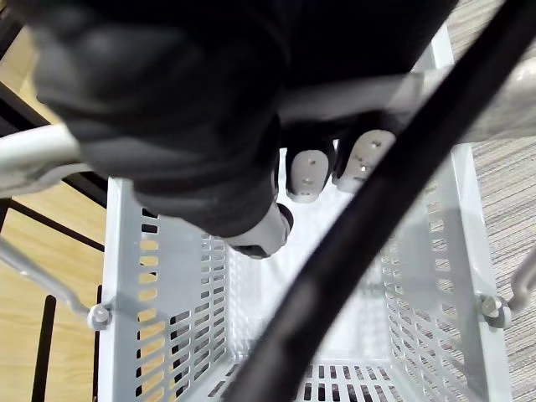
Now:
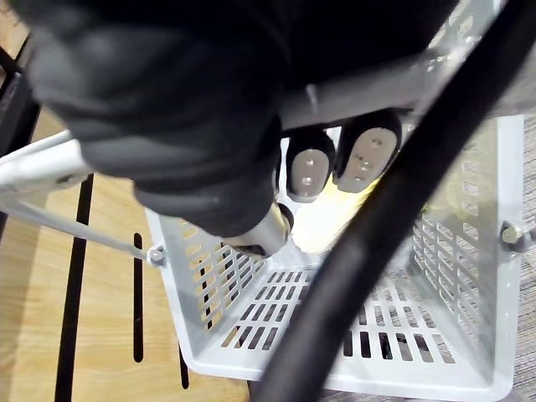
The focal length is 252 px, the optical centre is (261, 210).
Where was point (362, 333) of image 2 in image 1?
out of view
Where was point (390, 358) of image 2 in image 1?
out of view
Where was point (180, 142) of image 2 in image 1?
on the gripper
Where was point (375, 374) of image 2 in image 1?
out of view
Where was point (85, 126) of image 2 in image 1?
on the gripper
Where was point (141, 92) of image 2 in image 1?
on the gripper
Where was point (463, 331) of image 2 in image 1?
out of view
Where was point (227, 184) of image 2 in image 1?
on the gripper
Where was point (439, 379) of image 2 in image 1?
out of view
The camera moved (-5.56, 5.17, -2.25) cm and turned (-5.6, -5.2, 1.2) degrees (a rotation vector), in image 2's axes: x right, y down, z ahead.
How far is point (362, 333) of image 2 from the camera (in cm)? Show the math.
In image 1: out of view, so can't triangulate
Estimated depth ≈ 27.8 cm
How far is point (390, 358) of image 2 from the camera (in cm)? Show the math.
In image 1: out of view, so can't triangulate
Estimated depth ≈ 24.7 cm
